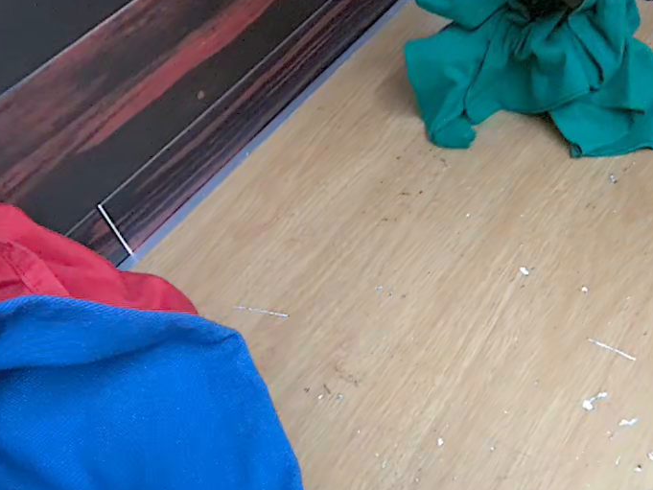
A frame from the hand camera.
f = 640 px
- Tell me: the spot at (x=89, y=346) or the green cloth at (x=535, y=64), which is nearer the camera?
= spot at (x=89, y=346)
- What is the distance between the spot at (x=370, y=342) and the spot at (x=343, y=381), measured point to point in centimetres? Digits only.
= 3.2
- How far away from the viewer does the spot at (x=11, y=445) sit in centimetres? Digits only.
= 32.4
- At which pixel can you see a blue cloth, and how far away, in centimetres?
= (x=27, y=475), 32.4 centimetres
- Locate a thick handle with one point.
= no thick handle visible
